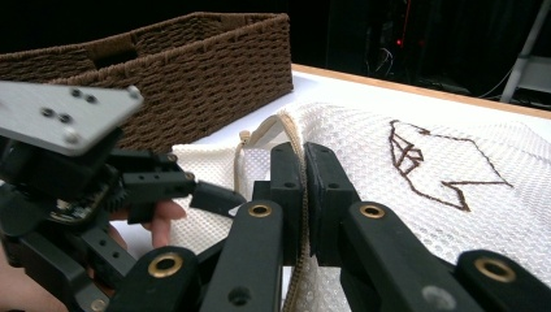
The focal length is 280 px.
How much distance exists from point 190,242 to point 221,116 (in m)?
0.23

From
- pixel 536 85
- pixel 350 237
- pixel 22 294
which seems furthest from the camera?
pixel 536 85

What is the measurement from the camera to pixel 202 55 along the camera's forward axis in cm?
35.3

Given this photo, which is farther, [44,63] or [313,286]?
[44,63]

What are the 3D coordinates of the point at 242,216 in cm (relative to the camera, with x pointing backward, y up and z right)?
(-6.9, -1.5, -0.8)

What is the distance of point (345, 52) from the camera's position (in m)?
1.50

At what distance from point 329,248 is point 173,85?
31.5 cm

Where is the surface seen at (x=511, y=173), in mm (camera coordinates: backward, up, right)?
(-256, -16, 216)

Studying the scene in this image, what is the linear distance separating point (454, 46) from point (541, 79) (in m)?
0.52

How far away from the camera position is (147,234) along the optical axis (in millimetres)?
259

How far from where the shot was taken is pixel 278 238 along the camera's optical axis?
0.06 m

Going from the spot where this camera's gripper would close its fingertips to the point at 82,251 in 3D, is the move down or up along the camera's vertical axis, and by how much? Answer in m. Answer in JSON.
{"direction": "down", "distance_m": 0.043}

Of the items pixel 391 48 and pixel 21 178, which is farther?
pixel 391 48

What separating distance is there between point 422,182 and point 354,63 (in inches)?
56.43

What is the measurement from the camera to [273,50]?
430 millimetres

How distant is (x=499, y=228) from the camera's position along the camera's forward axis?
0.717ft

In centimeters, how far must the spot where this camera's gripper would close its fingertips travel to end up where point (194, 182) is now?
11.8

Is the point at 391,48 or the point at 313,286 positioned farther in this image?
the point at 391,48

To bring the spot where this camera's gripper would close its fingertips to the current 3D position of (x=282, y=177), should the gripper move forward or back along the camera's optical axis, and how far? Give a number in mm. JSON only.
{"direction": "back", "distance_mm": 27}

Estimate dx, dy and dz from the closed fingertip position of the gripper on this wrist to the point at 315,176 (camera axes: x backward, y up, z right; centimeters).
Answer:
(2.6, 0.0, 0.3)

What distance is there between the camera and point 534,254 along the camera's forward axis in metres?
0.20

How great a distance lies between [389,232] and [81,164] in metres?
0.14

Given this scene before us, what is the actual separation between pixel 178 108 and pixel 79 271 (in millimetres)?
255

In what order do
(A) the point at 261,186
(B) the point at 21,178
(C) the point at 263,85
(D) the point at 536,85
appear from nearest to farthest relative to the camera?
(A) the point at 261,186 → (B) the point at 21,178 → (C) the point at 263,85 → (D) the point at 536,85

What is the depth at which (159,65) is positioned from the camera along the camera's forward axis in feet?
1.06

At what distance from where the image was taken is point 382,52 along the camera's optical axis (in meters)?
1.77

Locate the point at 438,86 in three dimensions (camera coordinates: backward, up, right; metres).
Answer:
(-1.636, 0.404, 0.954)
